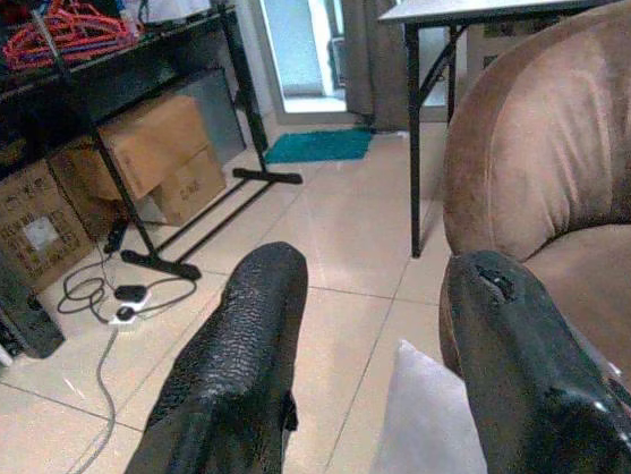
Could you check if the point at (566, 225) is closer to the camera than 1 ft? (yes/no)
no
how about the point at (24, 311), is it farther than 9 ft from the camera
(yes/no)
no
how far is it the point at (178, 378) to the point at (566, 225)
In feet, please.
2.7 ft
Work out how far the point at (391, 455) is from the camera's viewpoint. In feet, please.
2.2 ft
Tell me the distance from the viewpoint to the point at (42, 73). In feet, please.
4.0 ft
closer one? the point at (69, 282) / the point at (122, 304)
the point at (122, 304)
